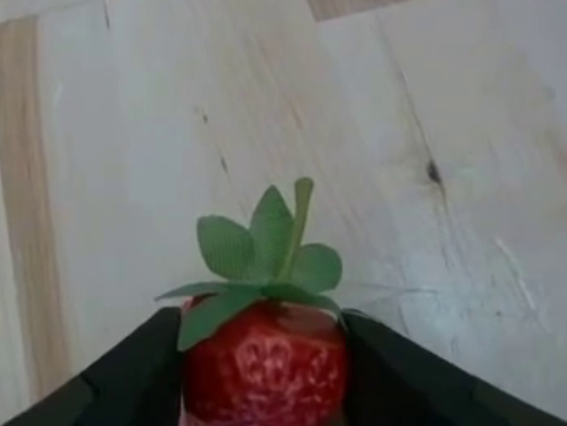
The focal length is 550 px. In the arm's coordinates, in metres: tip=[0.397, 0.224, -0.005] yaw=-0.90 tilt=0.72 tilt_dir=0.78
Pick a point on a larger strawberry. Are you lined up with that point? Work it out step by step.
Larger strawberry: at (263, 345)
Spot straight below the gripper: (265, 332)
Offset right in the picture ≈ -0.001 m
Offset up in the picture ≈ -0.006 m
Picture right, in the arm's axes = (cos(yaw), sin(yaw)) = (cos(-0.90), sin(-0.90)) = (0.622, -0.783)
Picture up, in the arm's axes = (-sin(yaw), cos(yaw)) = (0.783, 0.622)
Move = offset right × picture right + offset up × picture up = -0.001 × (0.622, -0.783) + (-0.006) × (0.783, 0.622) = (-0.005, -0.003) m
Goal = tip + move = (0.397, 0.224) + (-0.005, -0.003) = (0.392, 0.221) m
Length of the move = √((-0.005)² + (-0.003)²) = 0.006 m
Lined up (within 0.02 m)? 0.006 < 0.02, so yes
